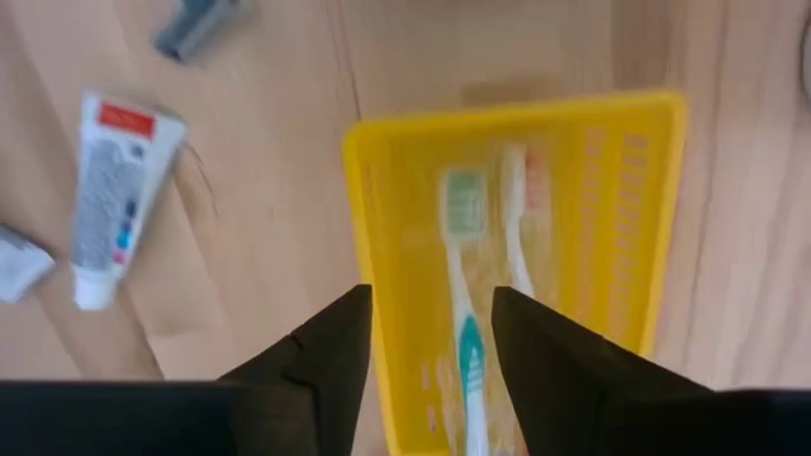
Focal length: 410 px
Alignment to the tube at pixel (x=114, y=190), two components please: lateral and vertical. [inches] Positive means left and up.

(5, 0)

